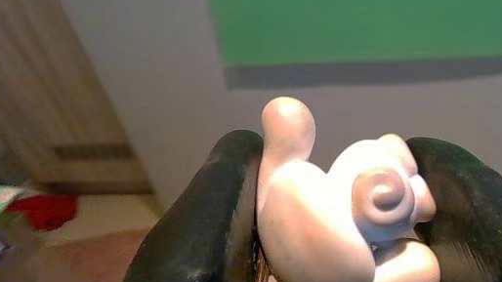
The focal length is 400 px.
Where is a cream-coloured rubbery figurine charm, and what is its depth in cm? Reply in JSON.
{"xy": [334, 227], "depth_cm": 6.8}
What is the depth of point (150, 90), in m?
0.80
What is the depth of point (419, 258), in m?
0.08
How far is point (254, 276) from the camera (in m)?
0.07
